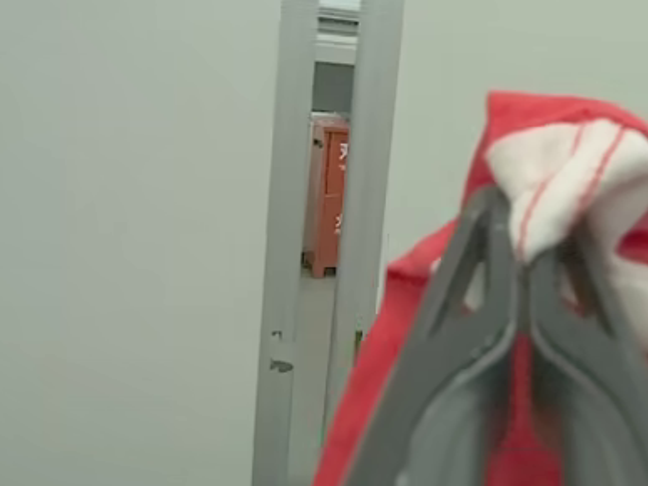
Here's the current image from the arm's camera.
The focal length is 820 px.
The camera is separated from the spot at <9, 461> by 71.7 cm.
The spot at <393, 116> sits 76.8 cm from the camera.
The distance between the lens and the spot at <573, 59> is 83.0 cm.
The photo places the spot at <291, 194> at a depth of 74.2 cm.
